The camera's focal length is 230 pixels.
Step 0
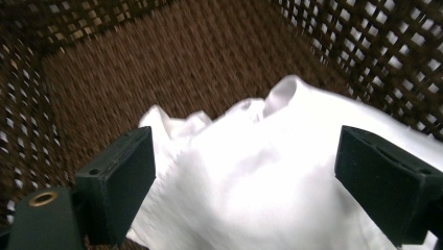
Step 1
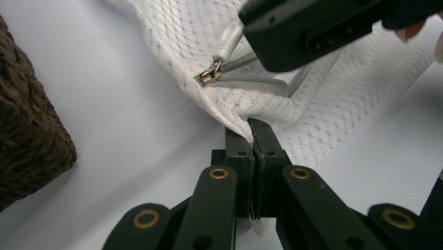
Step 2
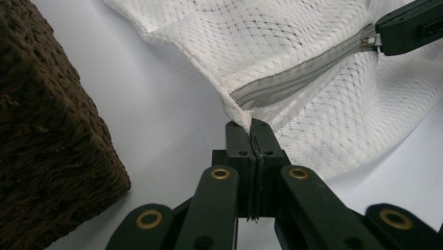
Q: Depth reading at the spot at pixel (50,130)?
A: About 6.2 cm.
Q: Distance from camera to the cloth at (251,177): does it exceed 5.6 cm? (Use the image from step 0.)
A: Yes
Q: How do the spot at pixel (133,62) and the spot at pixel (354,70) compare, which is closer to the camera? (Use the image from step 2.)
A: The spot at pixel (354,70), I think.
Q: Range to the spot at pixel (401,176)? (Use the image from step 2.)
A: About 14.2 cm from the camera.
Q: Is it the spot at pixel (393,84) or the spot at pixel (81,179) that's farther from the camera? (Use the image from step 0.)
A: That's the spot at pixel (393,84).
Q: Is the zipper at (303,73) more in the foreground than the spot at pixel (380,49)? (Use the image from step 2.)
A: Yes
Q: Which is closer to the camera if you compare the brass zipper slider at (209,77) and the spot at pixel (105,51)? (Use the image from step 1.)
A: That would be the brass zipper slider at (209,77).
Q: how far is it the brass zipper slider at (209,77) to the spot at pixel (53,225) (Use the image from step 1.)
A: They're about 8.5 cm apart.
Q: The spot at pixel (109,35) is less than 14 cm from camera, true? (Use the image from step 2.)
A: No
